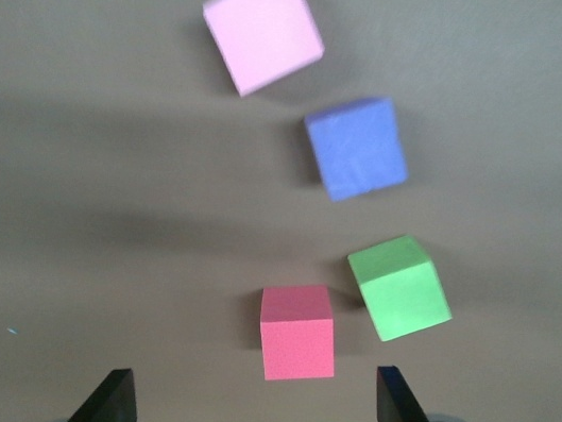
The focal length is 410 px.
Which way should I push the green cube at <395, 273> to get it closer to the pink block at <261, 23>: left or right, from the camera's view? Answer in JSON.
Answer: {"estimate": "left"}
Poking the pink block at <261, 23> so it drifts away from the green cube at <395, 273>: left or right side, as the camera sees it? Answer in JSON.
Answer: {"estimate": "right"}
